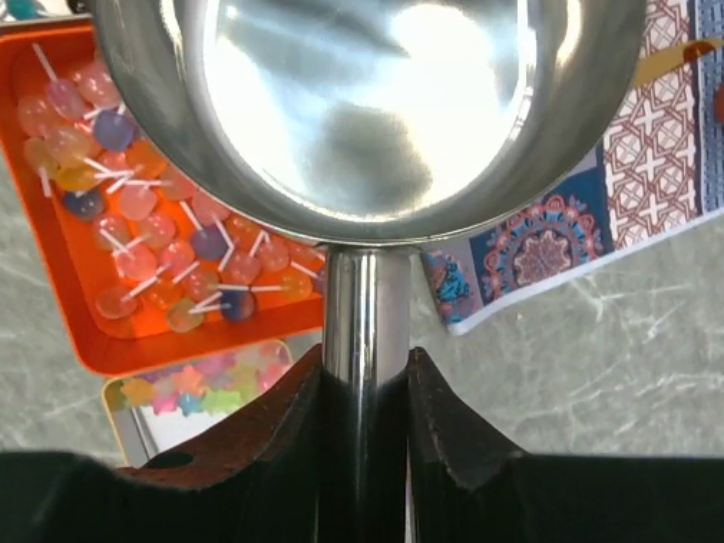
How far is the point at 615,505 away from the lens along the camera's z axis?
0.101 feet

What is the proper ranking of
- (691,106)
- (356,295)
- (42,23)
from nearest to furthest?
(356,295)
(42,23)
(691,106)

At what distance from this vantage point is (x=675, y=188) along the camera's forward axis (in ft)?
1.48

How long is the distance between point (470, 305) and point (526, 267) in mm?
56

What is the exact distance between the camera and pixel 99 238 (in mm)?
350

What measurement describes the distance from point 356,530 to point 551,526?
97 mm

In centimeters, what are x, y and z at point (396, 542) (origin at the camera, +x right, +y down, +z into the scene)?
(0.8, 6.0, 12.2)

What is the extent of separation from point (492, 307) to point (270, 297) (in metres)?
0.17

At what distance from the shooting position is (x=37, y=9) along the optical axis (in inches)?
12.27

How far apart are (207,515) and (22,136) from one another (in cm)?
33.2

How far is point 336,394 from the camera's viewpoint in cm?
12.0

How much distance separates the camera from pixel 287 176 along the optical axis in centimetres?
11.2

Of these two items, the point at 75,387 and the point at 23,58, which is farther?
the point at 75,387

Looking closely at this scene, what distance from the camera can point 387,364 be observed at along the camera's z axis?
118 mm

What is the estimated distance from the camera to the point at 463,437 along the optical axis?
8.4cm

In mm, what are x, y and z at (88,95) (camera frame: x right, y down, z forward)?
(-154, -99, 325)

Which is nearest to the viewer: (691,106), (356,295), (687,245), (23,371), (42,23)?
(356,295)

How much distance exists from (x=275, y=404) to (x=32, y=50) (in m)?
0.29

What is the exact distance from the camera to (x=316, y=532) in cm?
11.8

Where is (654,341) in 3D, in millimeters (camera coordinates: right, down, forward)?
(267, 64, 499)

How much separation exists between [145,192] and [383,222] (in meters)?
0.27

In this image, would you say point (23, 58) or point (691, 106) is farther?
point (691, 106)

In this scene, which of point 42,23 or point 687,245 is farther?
point 687,245
